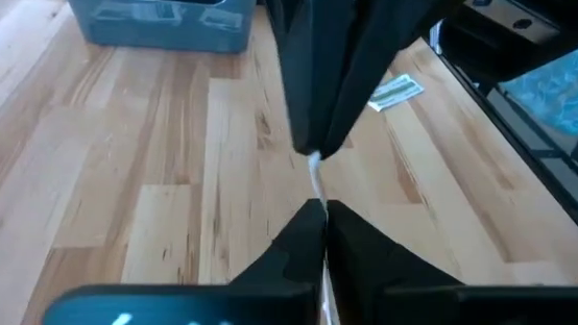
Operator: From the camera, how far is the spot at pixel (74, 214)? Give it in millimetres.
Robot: Roughly 226mm.
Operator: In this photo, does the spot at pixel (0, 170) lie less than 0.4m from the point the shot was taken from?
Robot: Yes.
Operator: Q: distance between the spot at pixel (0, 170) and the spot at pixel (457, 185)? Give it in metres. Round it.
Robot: About 0.36m apart.
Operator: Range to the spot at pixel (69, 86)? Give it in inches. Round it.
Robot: 12in from the camera.
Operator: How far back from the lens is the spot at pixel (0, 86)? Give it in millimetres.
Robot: The depth is 300mm.
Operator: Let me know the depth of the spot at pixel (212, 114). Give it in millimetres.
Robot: Roughly 318mm from the viewpoint.
